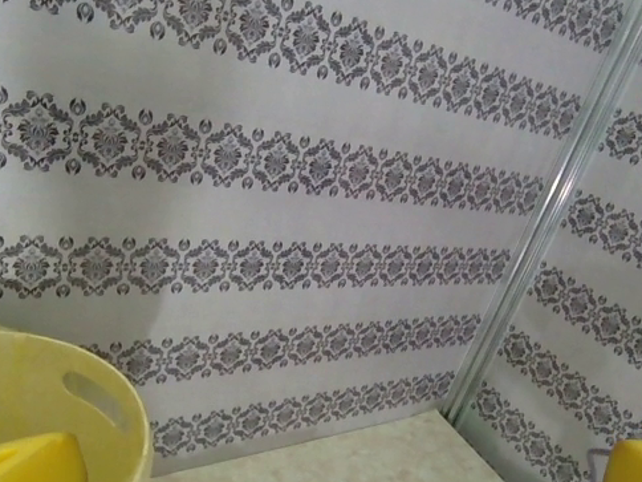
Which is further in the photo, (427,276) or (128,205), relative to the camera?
(427,276)

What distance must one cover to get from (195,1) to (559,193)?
65.2 centimetres

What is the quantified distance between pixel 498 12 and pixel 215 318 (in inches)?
20.65

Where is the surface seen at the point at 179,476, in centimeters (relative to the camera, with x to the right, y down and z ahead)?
(-20.4, 34.0, 74.0)

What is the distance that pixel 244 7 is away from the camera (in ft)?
1.683

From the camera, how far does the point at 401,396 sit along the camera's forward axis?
0.958m

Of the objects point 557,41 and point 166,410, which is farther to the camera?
point 557,41

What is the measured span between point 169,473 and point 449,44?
695 mm

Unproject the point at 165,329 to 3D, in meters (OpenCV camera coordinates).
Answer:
(-0.188, 0.108, 0.631)

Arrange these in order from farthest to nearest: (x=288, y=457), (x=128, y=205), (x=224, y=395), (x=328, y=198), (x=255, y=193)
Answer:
(x=288, y=457), (x=224, y=395), (x=328, y=198), (x=255, y=193), (x=128, y=205)

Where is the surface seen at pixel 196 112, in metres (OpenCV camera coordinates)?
(-0.124, -0.128, 0.535)

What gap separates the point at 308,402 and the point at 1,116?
58.0 centimetres

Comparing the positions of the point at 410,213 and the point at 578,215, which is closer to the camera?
the point at 410,213

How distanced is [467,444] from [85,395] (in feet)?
2.416

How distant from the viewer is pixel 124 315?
0.594 metres

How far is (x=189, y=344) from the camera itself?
65.9 cm

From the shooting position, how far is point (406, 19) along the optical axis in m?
0.605

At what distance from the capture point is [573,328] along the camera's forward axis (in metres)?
0.847

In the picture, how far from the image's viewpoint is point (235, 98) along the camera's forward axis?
1.796 ft

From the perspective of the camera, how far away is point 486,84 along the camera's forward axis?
0.708 m

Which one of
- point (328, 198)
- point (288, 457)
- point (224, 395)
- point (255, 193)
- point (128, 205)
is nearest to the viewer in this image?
point (128, 205)

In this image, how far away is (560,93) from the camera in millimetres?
787

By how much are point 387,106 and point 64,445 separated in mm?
606
